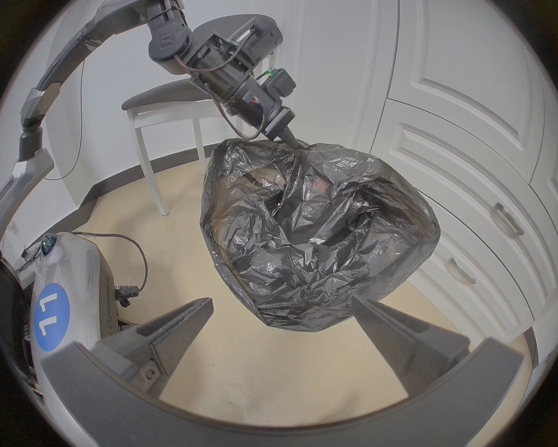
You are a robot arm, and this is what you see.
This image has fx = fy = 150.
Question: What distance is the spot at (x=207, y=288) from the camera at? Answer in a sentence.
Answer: The spot at (x=207, y=288) appears at a camera distance of 0.354m.

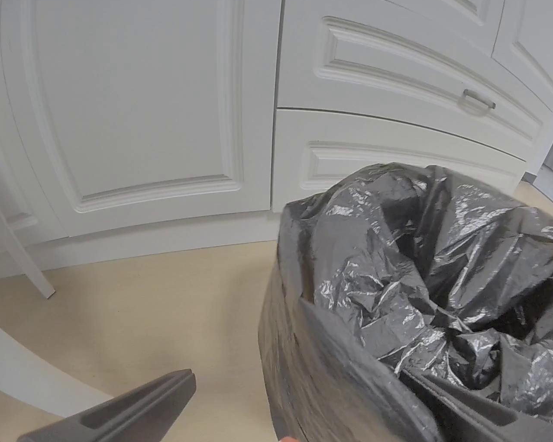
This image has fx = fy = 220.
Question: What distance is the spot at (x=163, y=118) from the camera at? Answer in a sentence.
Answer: The spot at (x=163, y=118) appears at a camera distance of 0.291m.

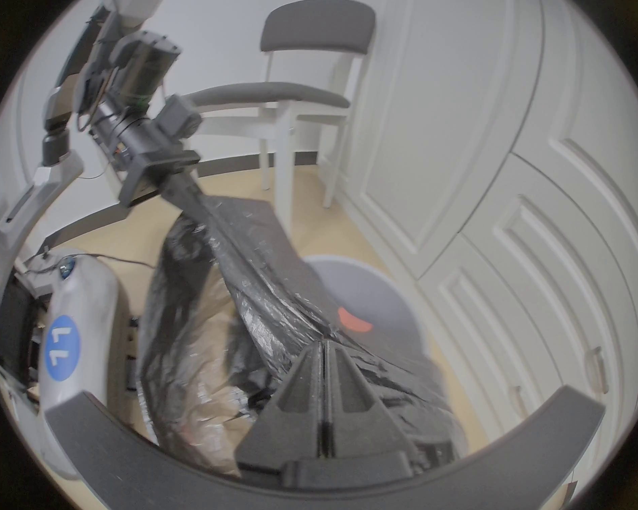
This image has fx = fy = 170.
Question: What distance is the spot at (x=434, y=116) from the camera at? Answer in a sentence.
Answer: The spot at (x=434, y=116) appears at a camera distance of 0.272m.

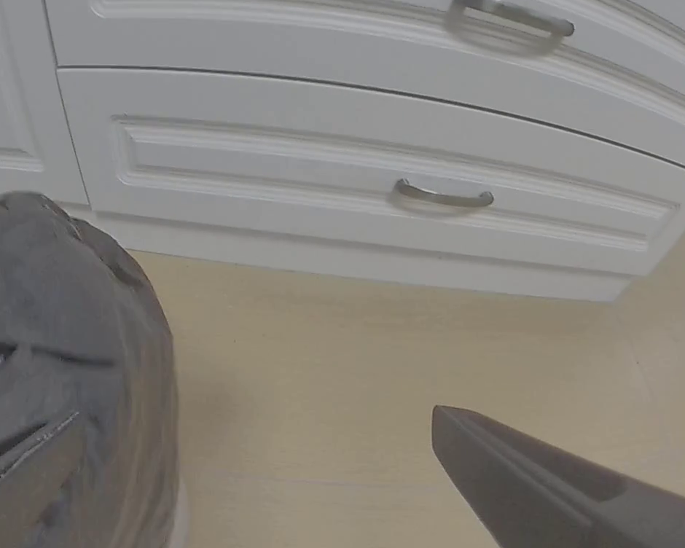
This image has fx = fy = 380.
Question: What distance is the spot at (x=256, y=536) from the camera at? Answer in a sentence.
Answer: The spot at (x=256, y=536) appears at a camera distance of 0.298m.

